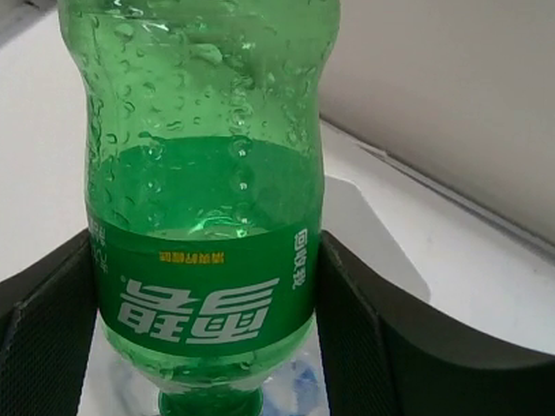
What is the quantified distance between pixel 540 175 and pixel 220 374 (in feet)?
2.024

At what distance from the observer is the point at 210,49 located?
4.29 inches

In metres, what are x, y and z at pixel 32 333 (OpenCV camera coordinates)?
(-0.045, 0.023, 0.095)

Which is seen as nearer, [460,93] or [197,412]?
[197,412]

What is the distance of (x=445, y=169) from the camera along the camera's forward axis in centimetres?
72.3

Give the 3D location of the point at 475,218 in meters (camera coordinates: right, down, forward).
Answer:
(0.254, 0.013, 0.715)

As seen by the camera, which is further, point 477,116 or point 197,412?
point 477,116

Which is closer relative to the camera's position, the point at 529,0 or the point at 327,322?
the point at 327,322

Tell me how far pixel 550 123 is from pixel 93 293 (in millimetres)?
573

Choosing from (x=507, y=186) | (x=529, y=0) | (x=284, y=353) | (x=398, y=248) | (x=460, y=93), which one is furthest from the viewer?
(x=507, y=186)

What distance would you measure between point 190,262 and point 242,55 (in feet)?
0.148

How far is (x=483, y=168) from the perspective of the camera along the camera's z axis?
0.685m

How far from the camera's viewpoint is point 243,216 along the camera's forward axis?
0.373ft

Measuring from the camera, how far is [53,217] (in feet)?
2.068

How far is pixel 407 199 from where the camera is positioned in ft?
2.341

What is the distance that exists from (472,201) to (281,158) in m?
0.664

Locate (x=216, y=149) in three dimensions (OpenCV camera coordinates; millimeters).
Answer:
(-13, -13, 113)

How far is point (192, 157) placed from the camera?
4.39 inches

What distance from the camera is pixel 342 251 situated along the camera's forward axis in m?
0.132

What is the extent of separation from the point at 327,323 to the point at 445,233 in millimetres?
603

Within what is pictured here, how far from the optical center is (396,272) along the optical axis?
1.166ft

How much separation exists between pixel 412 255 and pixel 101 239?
23.41 inches

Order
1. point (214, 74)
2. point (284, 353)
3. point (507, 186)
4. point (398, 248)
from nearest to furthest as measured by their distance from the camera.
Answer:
point (214, 74) < point (284, 353) < point (398, 248) < point (507, 186)
